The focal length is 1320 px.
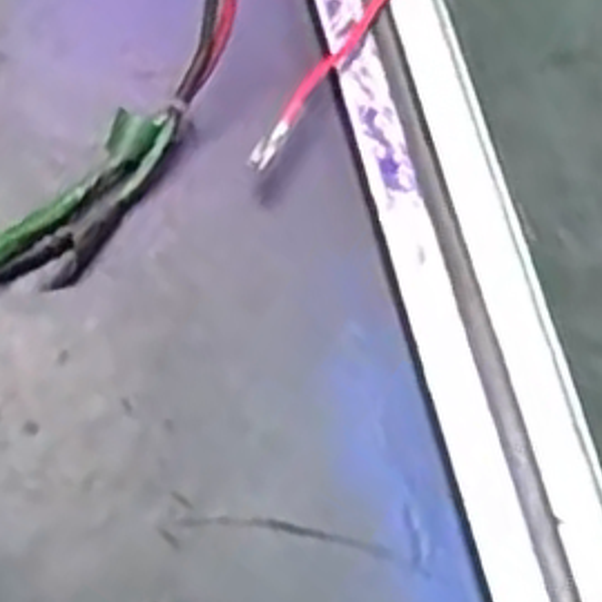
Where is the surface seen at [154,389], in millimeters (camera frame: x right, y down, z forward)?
(-45, 27, 402)

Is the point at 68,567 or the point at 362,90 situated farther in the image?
the point at 362,90

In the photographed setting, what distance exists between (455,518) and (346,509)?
0.105ft

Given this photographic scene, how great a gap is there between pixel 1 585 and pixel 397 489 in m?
0.120

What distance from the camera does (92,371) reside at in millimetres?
403

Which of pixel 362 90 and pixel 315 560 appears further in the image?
pixel 362 90

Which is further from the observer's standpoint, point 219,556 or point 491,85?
point 491,85

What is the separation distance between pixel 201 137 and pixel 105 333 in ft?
0.241

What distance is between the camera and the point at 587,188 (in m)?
0.434

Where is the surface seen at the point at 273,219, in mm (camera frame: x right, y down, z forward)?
(-9, -26, 421)

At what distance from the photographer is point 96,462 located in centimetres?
39.4

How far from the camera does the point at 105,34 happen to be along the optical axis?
446mm

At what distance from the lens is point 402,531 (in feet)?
1.284

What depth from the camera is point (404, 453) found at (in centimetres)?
40.0

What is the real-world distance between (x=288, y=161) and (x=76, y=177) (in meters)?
0.069

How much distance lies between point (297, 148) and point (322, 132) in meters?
0.011

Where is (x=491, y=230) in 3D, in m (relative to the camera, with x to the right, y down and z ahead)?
(0.060, -0.022, 0.428)

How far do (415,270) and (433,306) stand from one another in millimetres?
13

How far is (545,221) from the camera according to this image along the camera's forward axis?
43.0 cm

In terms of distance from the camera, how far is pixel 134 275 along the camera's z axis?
41.3 cm

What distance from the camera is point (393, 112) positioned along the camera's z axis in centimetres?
43.8
